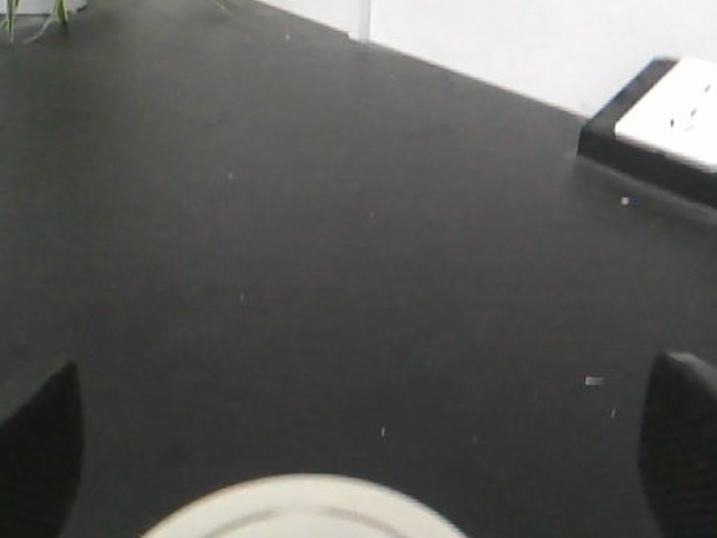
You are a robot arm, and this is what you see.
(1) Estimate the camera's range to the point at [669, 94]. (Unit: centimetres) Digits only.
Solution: 56.8
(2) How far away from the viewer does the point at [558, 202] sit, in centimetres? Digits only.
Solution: 52.1
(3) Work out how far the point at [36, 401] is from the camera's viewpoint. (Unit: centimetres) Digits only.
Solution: 10.0
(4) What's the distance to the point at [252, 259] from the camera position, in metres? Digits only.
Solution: 0.429
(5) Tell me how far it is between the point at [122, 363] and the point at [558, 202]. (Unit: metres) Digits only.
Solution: 0.313
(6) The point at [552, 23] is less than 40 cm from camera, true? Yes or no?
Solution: No
